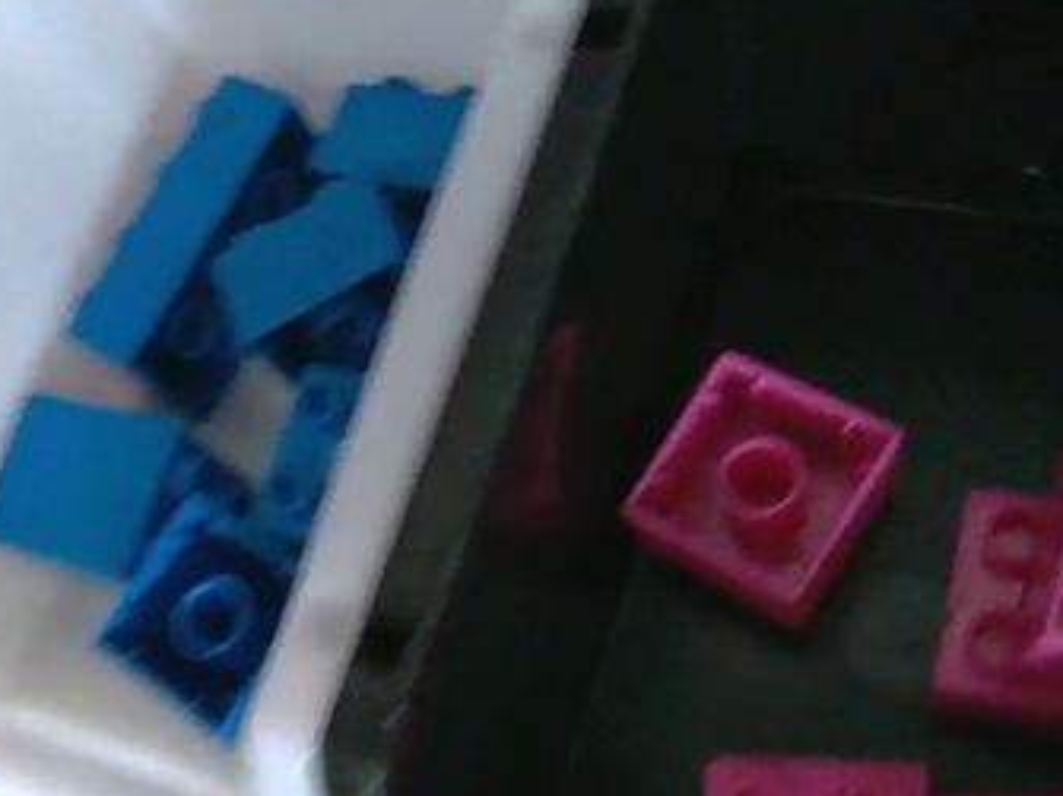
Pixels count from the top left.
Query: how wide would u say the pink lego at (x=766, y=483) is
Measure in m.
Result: 0.034 m
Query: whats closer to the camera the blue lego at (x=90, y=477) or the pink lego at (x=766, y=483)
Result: the pink lego
